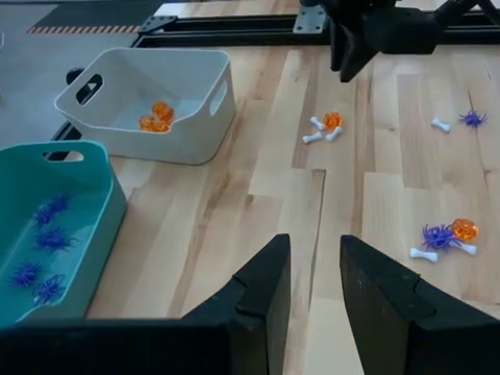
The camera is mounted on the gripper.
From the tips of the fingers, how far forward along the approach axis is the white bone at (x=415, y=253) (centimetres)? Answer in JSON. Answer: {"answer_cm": 18.6}
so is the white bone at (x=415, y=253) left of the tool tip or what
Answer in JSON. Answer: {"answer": false}
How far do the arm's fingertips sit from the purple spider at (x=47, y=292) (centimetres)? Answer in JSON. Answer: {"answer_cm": 34.6}
